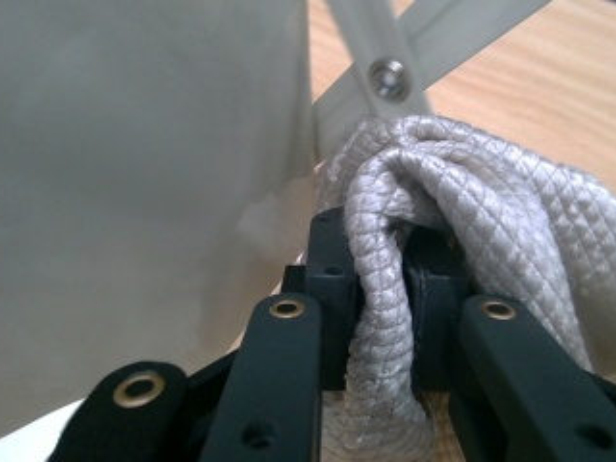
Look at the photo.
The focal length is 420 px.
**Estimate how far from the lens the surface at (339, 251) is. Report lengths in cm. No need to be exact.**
9cm

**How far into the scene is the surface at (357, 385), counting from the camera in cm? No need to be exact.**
8cm

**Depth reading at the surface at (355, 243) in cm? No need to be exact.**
9cm

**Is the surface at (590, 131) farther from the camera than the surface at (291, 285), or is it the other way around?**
The surface at (590, 131)

